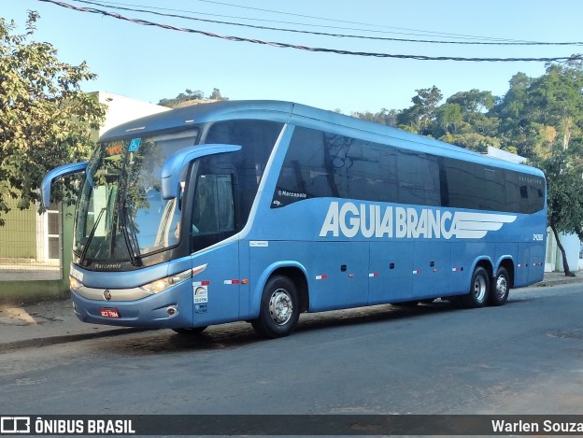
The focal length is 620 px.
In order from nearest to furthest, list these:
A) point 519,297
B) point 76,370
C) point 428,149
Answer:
point 76,370
point 428,149
point 519,297

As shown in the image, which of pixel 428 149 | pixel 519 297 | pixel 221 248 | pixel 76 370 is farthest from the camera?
pixel 519 297

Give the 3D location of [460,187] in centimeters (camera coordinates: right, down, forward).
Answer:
(414, -78, 1520)

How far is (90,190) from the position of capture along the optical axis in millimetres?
9787

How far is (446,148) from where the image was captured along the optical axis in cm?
1503

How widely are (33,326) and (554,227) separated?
23.9 m

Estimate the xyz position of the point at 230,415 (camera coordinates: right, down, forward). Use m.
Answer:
(-0.58, 1.85, 5.83)

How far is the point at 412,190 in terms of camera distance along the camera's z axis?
13575 mm

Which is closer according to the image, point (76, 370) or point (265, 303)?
point (76, 370)

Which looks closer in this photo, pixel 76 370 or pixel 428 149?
pixel 76 370

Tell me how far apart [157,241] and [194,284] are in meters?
0.82

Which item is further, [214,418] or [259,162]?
[259,162]

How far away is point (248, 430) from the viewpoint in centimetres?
538

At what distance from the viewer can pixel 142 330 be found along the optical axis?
12.0 meters

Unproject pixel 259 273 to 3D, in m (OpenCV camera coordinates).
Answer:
(-0.52, 0.87, 9.92)

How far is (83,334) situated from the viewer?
1099cm

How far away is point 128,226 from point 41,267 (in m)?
6.32

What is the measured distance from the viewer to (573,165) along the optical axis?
3087cm

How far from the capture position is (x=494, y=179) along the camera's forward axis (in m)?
16.6

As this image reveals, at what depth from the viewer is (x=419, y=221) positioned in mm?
13769

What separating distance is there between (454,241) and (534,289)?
35.7 feet

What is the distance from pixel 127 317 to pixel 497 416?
5.27 meters

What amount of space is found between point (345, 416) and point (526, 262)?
13.9 meters
